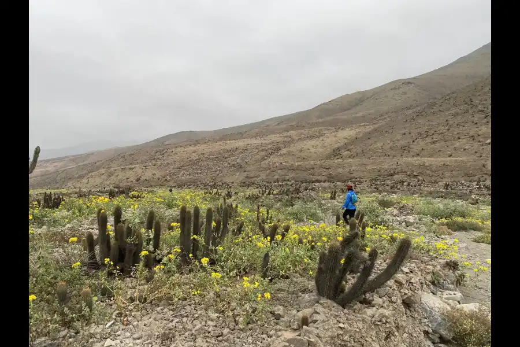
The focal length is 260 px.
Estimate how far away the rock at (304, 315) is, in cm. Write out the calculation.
Opposite edges: (296, 315), (312, 315)
True span: about 20.8 cm
Span in pixels = 312 - 296 = 16 px
Depth = focal length * true span / span in pixels = 260 * 20.8 / 16 = 338.0 cm
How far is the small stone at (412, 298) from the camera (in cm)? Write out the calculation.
Opposite edges: (402, 298), (420, 298)
True span: about 28.9 cm
Span in pixels = 420 - 402 = 18 px
Depth = focal length * true span / span in pixels = 260 * 28.9 / 18 = 417.4 cm
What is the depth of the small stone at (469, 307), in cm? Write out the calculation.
Opposite edges: (457, 307), (479, 305)
True span: about 36.9 cm
Span in pixels = sqrt((479 - 457)^2 + (307 - 305)^2) = 22 px
Depth = focal length * true span / span in pixels = 260 * 36.9 / 22 = 436.1 cm
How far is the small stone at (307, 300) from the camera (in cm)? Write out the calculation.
Opposite edges: (298, 302), (320, 297)
True span: about 32.8 cm
Span in pixels = sqrt((320 - 298)^2 + (302 - 297)^2) = 23 px
Depth = focal length * true span / span in pixels = 260 * 32.8 / 23 = 370.8 cm
